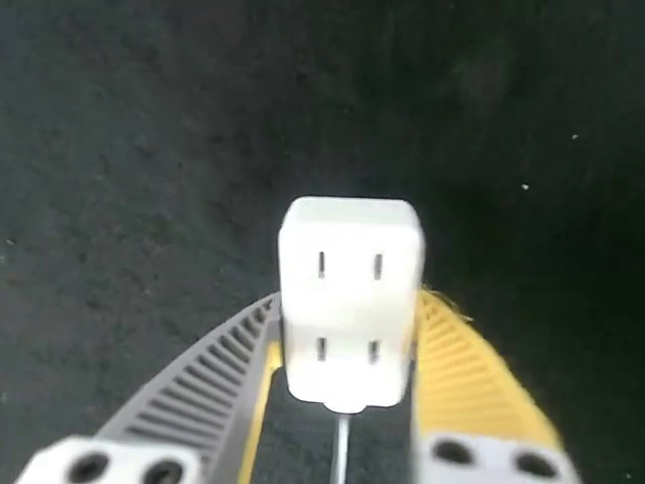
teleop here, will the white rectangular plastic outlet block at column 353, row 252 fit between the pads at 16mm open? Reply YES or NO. NO
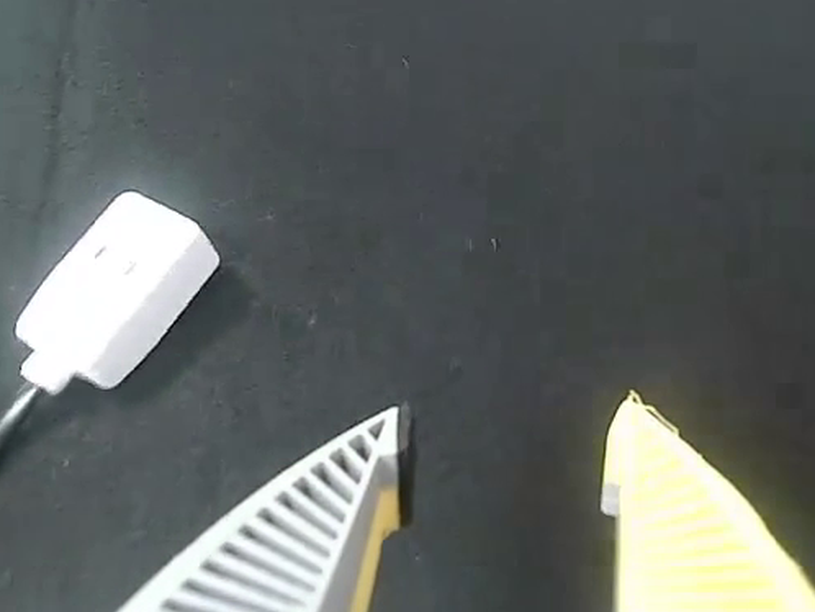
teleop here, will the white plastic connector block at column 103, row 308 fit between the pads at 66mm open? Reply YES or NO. YES
